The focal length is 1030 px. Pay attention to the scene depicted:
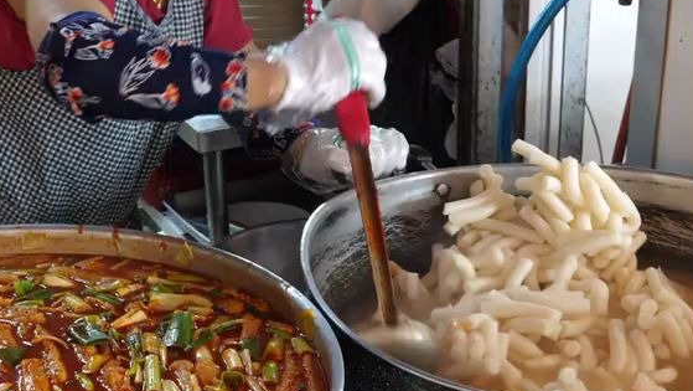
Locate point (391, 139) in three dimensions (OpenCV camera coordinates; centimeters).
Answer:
(8, -10, 193)

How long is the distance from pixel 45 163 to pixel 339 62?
0.74 m

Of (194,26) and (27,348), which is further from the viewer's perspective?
(194,26)

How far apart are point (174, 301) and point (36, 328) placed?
0.20 m

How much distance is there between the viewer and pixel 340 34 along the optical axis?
1.40m

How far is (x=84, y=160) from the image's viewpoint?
189 centimetres

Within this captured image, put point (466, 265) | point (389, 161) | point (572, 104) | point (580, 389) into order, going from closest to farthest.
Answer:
point (580, 389), point (466, 265), point (389, 161), point (572, 104)

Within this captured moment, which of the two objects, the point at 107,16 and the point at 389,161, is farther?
the point at 389,161

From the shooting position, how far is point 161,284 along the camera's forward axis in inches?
58.5

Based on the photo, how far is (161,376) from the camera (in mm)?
1301

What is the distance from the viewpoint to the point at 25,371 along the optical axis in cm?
131

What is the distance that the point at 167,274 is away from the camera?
4.99ft

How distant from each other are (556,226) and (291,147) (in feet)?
2.35

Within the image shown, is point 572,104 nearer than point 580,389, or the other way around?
point 580,389

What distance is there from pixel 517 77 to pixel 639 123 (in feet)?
1.17

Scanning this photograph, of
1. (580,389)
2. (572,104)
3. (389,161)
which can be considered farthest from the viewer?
(572,104)

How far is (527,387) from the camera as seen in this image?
1.24m

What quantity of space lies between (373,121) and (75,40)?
152 cm

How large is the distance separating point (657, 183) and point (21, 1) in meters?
1.03

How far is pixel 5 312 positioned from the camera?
1435 millimetres

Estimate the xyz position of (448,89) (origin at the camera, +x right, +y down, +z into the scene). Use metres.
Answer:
(0.26, -0.28, 2.77)

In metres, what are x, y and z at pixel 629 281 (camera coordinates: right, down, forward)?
(0.39, 0.12, 1.49)

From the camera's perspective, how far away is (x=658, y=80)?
1.78 m
